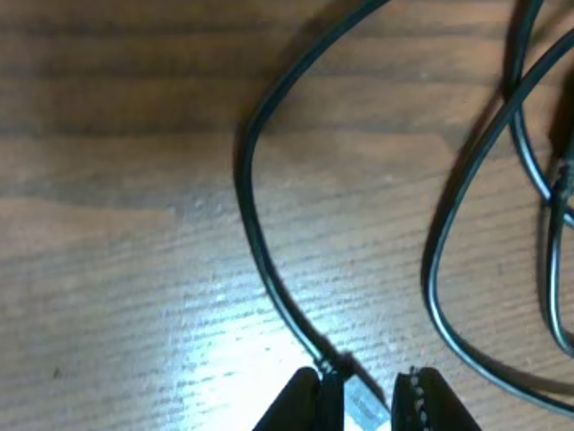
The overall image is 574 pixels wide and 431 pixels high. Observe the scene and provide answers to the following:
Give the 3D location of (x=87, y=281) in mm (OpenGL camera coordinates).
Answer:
(-51, -17, -147)

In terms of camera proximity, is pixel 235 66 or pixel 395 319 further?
pixel 395 319

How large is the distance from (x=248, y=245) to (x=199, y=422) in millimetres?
54

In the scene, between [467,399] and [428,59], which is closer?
[428,59]

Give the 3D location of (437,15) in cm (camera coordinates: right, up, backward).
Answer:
(4.3, 5.7, -14.6)

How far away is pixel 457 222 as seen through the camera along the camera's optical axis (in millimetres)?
160

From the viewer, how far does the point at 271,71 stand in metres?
0.143

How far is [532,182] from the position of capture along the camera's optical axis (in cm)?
15.8

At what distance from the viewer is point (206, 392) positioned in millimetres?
158

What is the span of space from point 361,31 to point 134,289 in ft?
0.305

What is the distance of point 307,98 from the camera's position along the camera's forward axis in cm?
14.6

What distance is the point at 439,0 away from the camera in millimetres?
145

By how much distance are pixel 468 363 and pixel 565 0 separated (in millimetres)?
118

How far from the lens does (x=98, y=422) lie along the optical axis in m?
0.155

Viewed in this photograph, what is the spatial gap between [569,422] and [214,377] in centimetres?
13.0

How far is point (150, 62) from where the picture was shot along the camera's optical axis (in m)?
0.139

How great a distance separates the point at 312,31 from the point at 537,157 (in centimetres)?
8.1

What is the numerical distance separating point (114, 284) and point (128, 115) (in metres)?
0.045

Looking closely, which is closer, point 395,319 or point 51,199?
point 51,199

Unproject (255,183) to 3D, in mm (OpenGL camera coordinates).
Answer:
(-8, 9, -148)

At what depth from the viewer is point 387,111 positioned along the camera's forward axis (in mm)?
150
